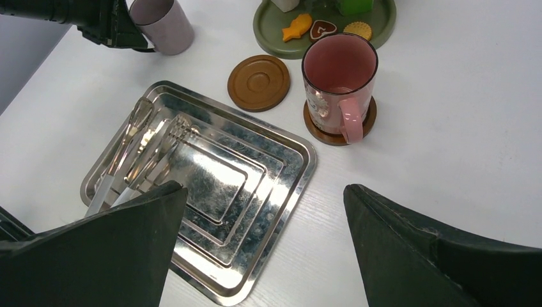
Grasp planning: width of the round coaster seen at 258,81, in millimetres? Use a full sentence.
From the image, the width of the round coaster seen at 258,81 is estimated at 107 millimetres.
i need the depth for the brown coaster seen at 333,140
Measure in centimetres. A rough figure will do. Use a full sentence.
From where the picture was taken, the brown coaster seen at 333,140 is about 41 centimetres away.
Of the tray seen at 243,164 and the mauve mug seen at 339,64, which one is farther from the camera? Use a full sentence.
Comparing the mauve mug seen at 339,64 with the tray seen at 243,164, the object at greater depth is the tray.
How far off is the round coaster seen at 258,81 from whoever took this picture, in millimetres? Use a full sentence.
Seen from the camera, the round coaster seen at 258,81 lies at a depth of 473 millimetres.
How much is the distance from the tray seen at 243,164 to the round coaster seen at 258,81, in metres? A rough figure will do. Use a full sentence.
The Euclidean distance from the tray seen at 243,164 to the round coaster seen at 258,81 measures 0.15 metres.
